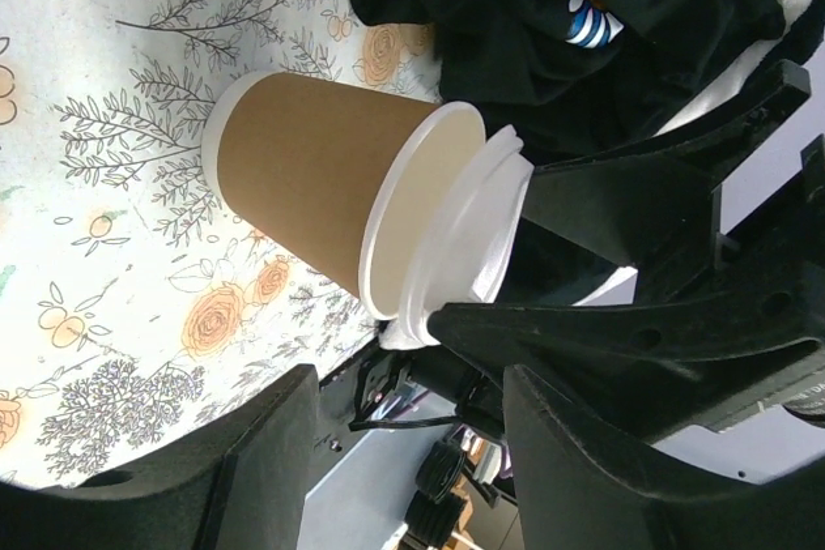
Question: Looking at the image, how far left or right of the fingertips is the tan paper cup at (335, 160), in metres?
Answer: From here, 0.028 m left.

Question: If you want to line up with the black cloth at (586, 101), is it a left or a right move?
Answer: The answer is right.

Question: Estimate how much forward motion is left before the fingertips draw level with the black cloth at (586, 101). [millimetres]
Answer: I'd say 243 mm.

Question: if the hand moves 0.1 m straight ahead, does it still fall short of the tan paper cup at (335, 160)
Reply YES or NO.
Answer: NO

